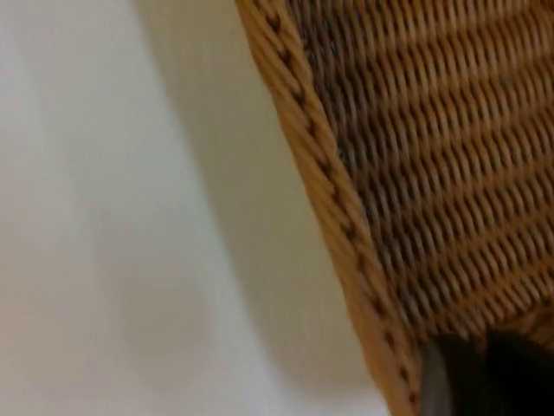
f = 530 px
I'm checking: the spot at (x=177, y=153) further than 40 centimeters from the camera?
no

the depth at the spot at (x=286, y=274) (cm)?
About 24.3 centimeters.

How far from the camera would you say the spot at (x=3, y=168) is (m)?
Around 0.220 meters.

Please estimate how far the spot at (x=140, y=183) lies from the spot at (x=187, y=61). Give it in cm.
My estimate is 5.9 centimeters.

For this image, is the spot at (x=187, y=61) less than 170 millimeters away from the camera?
no

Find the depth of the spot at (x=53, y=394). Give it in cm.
The spot at (x=53, y=394) sits about 21.6 centimeters away.

